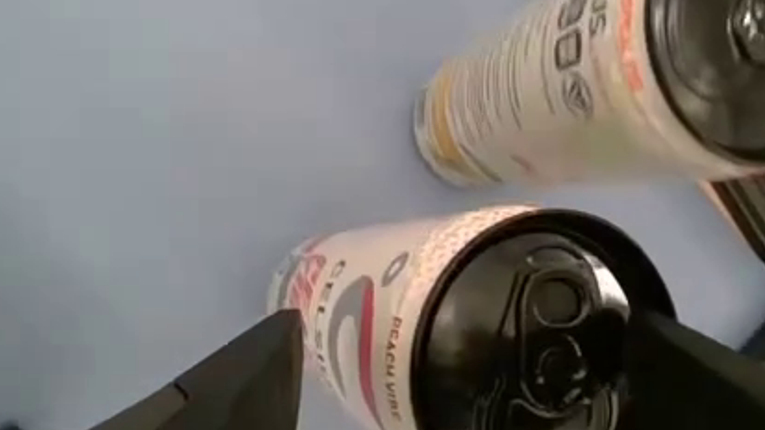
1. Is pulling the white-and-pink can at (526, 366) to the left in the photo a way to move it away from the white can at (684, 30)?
yes
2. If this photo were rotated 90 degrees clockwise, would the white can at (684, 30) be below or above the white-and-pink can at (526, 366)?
below
